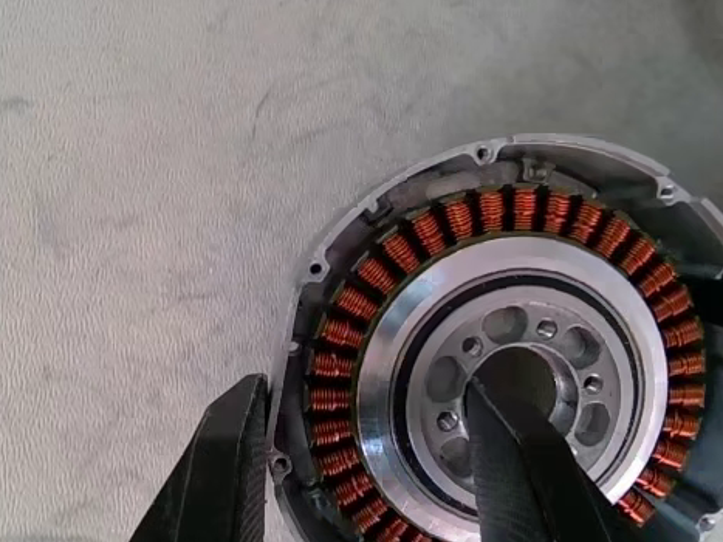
How far do you reckon the spot at pixel (640, 212) is from the spot at pixel (209, 93)?
A: 19 cm
B: 10 cm
C: 3 cm
D: 5 cm
B
How far off is the spot at pixel (579, 507) from whoever took this picture?
A: 15 cm
B: 34 cm
C: 74 cm
D: 7 cm
D
Find the distance between the spot at pixel (579, 507) and the spot at pixel (643, 30).
A: 15 cm
B: 28 cm
A
Straight-line distance, the spot at pixel (25, 48) to the spot at pixel (455, 409)?
A: 3 cm
B: 12 cm
C: 7 cm
D: 2 cm
B
Estimate the camera's range to the spot at pixel (643, 30).
A: 47 cm
B: 77 cm
C: 29 cm
D: 18 cm
D
Could you estimate how far the spot at pixel (640, 212) is from the camera?
A: 12 cm
B: 26 cm
C: 5 cm
A
What's the front-to-back distance from the spot at pixel (455, 409) to the spot at pixel (25, 48), relative to the camera?
A: 7 cm
B: 3 cm
C: 5 cm
B
